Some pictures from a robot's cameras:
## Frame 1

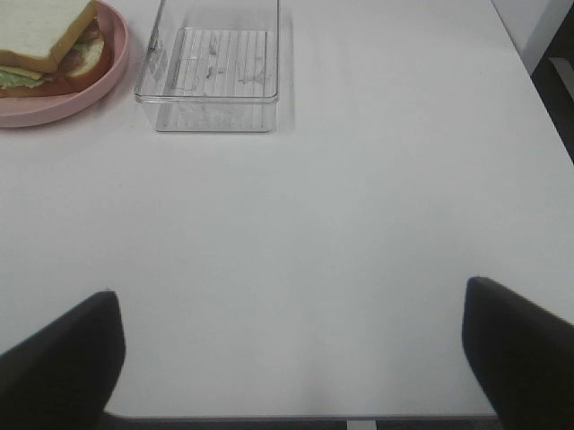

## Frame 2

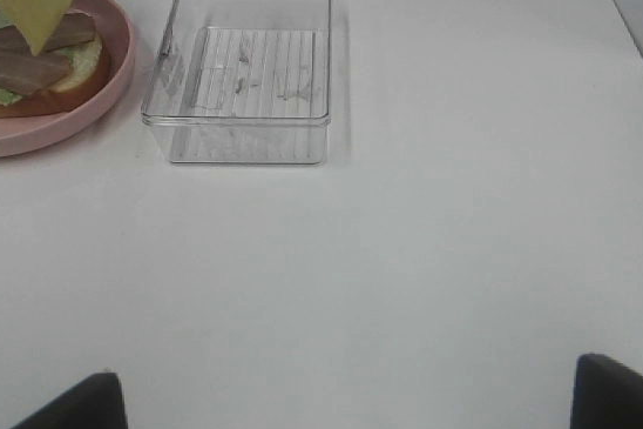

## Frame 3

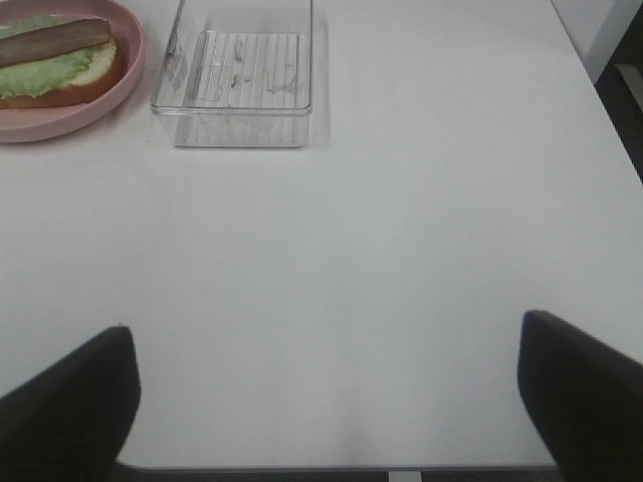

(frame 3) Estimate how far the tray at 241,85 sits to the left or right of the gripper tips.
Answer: Left 70mm.
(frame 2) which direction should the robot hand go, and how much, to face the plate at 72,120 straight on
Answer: Left 194mm / up 6mm.
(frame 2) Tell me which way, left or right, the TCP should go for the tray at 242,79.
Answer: Left.
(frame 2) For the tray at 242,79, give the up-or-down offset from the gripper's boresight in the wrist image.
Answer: Up 30mm.
